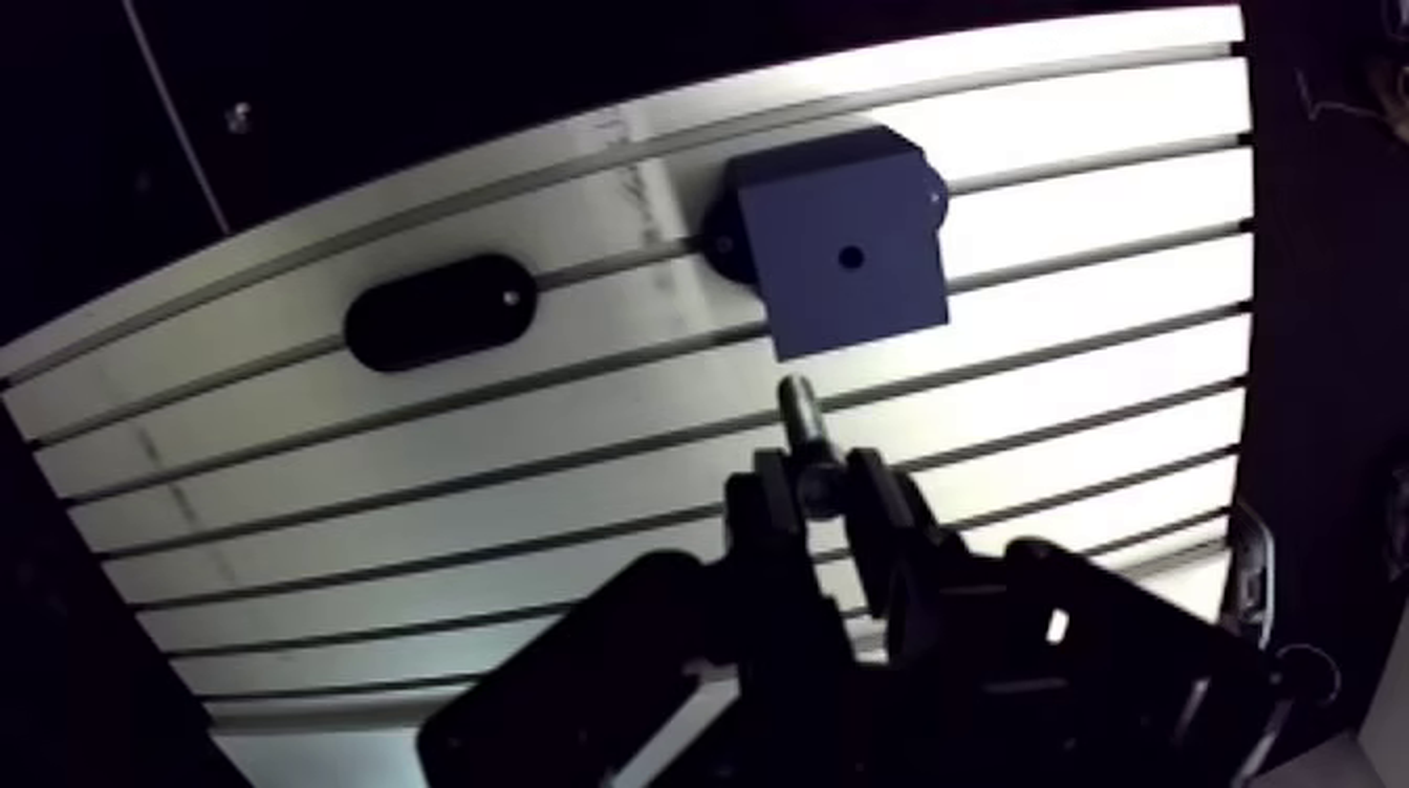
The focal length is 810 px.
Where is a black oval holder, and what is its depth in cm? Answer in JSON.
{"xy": [439, 311], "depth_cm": 37.8}
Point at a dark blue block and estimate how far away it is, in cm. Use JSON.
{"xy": [839, 239], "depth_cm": 30.2}
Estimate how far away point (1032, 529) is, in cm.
45.4
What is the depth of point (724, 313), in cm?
39.2
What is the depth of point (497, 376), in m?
0.409
